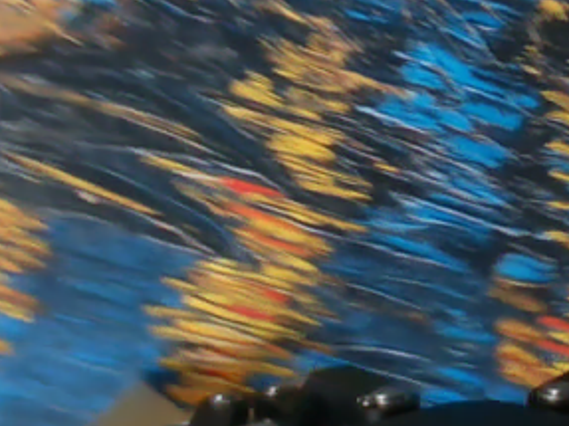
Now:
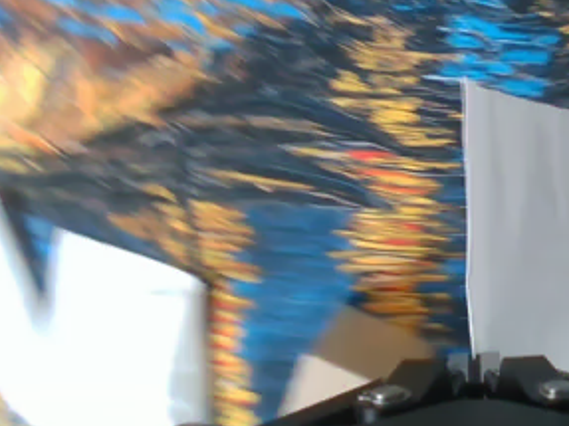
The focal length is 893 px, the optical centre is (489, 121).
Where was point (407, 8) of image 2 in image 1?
[363, 18]
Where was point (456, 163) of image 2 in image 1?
[362, 226]
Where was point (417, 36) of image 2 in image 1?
[365, 55]
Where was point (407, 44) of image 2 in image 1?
[349, 61]
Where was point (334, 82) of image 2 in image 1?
[236, 83]
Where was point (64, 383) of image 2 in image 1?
out of view
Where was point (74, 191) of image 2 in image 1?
out of view
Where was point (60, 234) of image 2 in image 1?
out of view
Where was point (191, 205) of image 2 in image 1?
out of view
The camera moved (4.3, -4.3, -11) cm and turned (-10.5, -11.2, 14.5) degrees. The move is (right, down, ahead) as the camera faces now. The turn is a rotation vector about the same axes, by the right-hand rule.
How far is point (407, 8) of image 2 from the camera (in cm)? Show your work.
Same point in image 1: (363, 18)
Lens distortion: small
With the camera's turn undone = (363, 18) rotated by (10.5, 11.2, -14.5) degrees = (492, -136)
Shift in y = -136 - 8 = -144 px
Pixels from centre = -136 - 121 = -257 px
Depth = (focal length * move down - pixels from centre * move ahead) / shift = (893 * (-4.3) - (-257) * (-11)) / (-144) = (-3839.9 - 2827) / (-144) = -6666.9 / (-144) = 46.3 cm
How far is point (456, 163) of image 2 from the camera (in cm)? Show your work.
Same point in image 1: (362, 226)
Lens distortion: small
With the camera's turn undone = (362, 226) rotated by (10.5, 11.2, -14.5) degrees = (546, 69)
Shift in y = 69 - 163 = -94 px
Pixels from centre = 69 - 121 = -52 px
Depth = (focal length * move down - pixels from centre * move ahead) / shift = (893 * (-4.3) - (-52) * (-11)) / (-94) = (-3839.9 - 572) / (-94) = -4411.9 / (-94) = 46.9 cm
